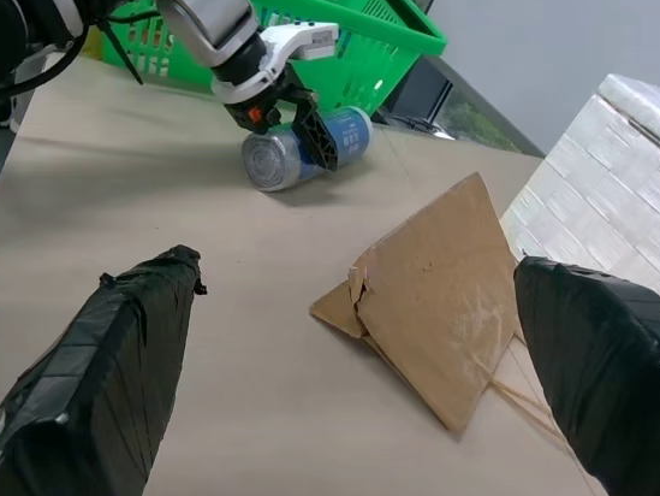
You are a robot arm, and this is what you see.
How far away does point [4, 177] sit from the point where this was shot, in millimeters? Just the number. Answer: 305
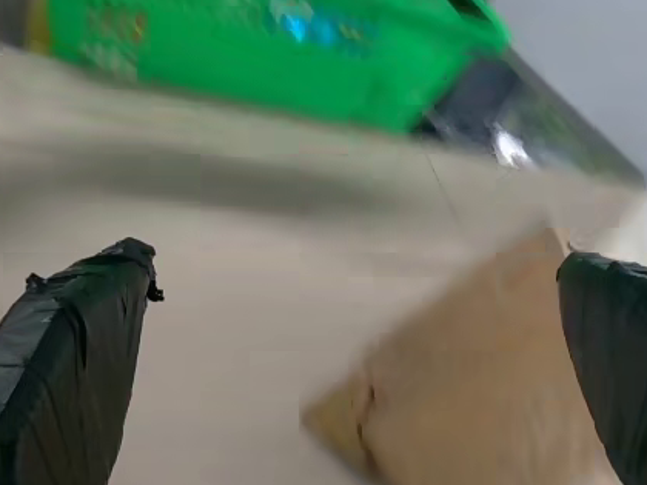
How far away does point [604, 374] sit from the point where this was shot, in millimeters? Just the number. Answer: 90
